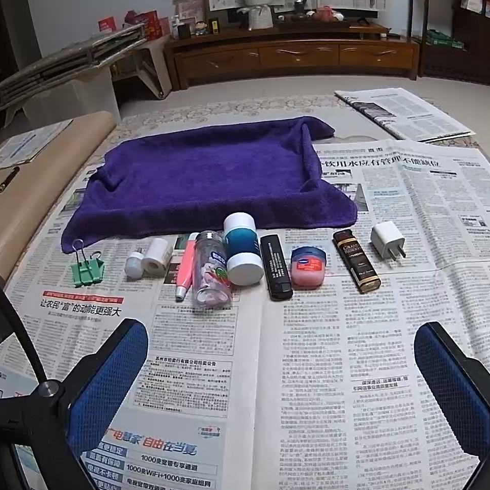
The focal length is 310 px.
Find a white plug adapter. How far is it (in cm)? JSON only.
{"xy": [387, 238], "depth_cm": 31.6}
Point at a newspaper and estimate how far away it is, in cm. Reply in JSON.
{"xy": [407, 116], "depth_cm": 57.8}
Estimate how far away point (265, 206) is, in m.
0.355
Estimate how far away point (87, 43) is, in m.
1.168
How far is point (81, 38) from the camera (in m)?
1.970
